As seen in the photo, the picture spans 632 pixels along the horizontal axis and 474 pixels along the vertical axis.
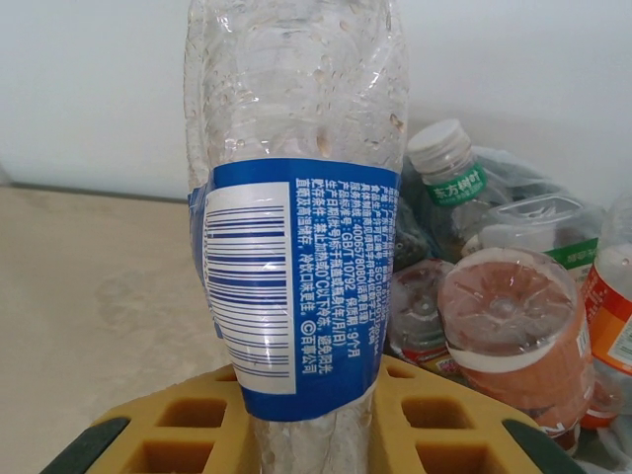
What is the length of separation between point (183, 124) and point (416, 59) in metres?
0.279

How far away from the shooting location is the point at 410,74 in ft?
1.313

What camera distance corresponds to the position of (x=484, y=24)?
352mm

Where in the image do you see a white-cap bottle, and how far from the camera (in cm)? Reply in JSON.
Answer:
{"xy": [449, 168], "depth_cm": 26.4}

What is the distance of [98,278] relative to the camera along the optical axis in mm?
490

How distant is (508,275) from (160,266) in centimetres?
44.6

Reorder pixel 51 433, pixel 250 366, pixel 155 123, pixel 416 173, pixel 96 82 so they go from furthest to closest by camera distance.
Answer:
pixel 155 123
pixel 96 82
pixel 51 433
pixel 416 173
pixel 250 366

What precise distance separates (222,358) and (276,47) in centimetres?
43.8

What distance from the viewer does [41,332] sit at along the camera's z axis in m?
0.446

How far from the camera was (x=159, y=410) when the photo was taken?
6.6cm

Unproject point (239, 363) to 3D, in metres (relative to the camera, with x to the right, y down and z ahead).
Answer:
(-0.012, 0.021, 0.064)

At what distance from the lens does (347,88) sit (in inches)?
2.69

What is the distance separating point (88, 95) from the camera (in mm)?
446

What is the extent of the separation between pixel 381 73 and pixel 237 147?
0.105 feet

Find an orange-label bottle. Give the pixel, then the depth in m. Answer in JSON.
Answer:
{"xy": [513, 346], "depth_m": 0.146}

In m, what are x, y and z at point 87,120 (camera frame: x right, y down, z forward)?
(-0.281, -0.141, 0.479)

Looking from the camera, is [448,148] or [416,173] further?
[416,173]

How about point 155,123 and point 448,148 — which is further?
point 155,123

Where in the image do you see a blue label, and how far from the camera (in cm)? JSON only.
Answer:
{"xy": [297, 286], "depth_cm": 6.0}

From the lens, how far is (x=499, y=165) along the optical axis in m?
0.295
